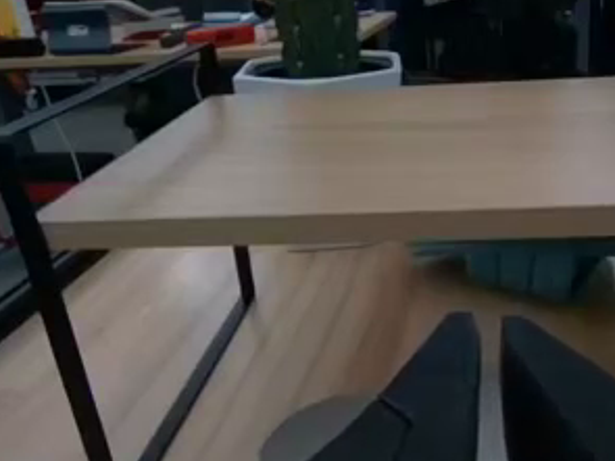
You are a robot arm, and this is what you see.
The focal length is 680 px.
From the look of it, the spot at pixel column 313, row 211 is 24.9 centimetres from the camera.
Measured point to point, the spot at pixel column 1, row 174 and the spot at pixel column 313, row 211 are 11.5 centimetres apart.
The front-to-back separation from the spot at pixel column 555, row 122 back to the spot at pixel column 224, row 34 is 197.8 centimetres.
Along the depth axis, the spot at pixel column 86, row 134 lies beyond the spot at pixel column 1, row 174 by 322.9 centimetres.
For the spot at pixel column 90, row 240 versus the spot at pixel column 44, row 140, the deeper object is the spot at pixel column 44, row 140.
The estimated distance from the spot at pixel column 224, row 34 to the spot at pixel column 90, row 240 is 213.1 centimetres.
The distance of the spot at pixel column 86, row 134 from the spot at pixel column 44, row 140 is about 18.3 centimetres.
